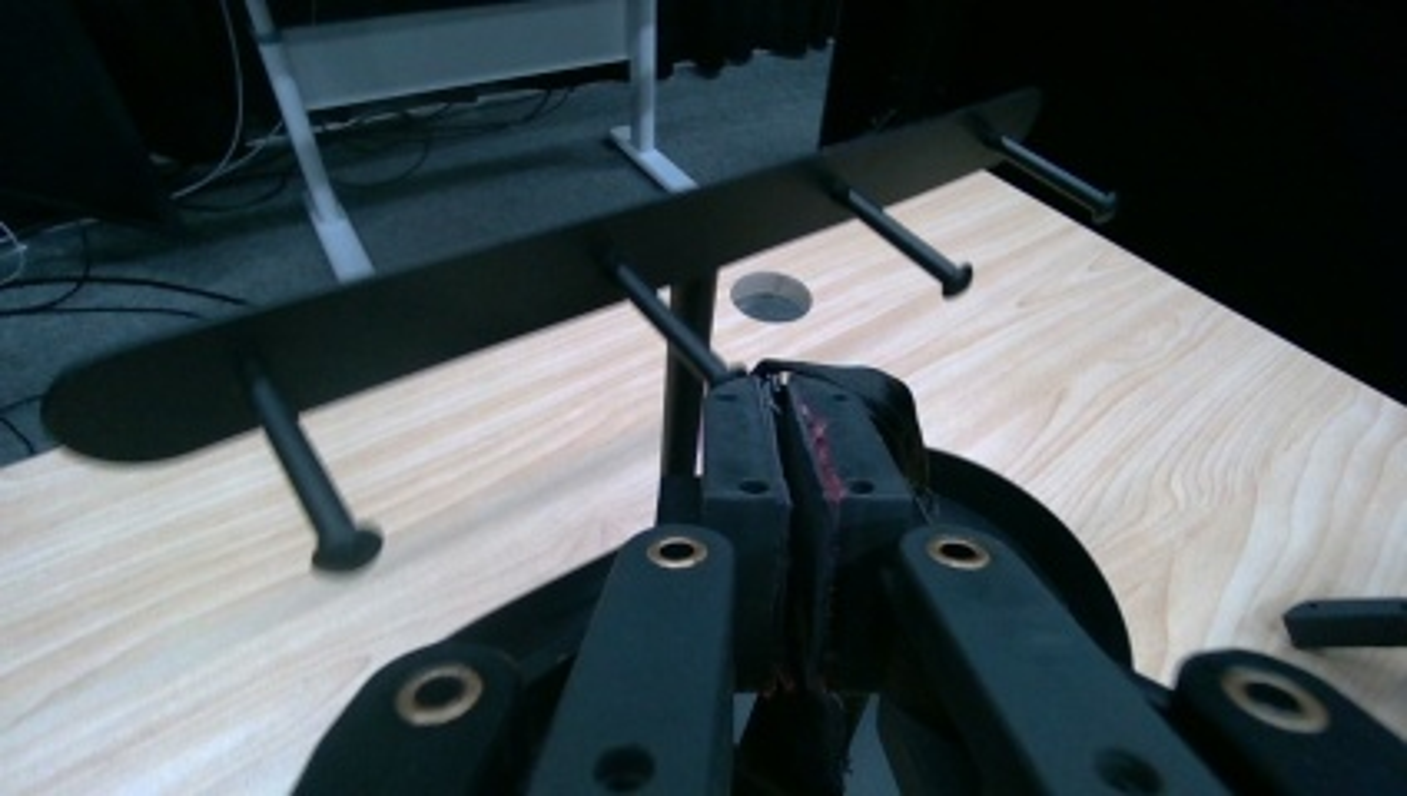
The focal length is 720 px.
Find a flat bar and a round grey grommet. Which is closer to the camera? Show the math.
Flat bar: pixel (499, 306), depth ≈ 13.6 cm
Round grey grommet: pixel (771, 296), depth ≈ 44.1 cm
Compare the depths: 13.6 < 44.1
Closer to the camera: flat bar
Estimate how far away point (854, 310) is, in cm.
43.8
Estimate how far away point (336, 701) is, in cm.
26.2
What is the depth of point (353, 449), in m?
0.340
